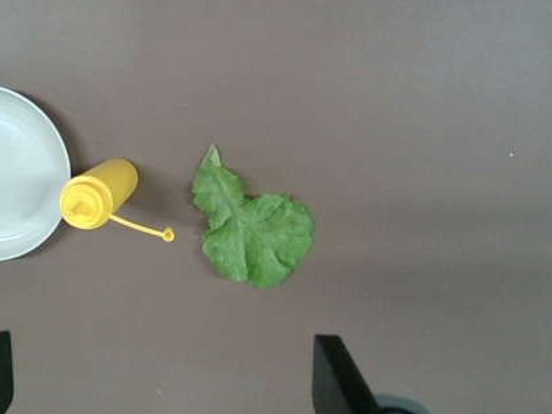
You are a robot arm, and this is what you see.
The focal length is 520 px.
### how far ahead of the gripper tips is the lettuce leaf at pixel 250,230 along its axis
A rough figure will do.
About 0.40 m, forward only.

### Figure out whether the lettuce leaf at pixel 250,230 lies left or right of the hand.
Right.

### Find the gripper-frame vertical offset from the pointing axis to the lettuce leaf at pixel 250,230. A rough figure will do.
It's 0.07 m down.

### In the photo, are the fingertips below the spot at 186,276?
Yes.

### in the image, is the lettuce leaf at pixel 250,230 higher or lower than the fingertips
The lettuce leaf at pixel 250,230 is higher in the image.

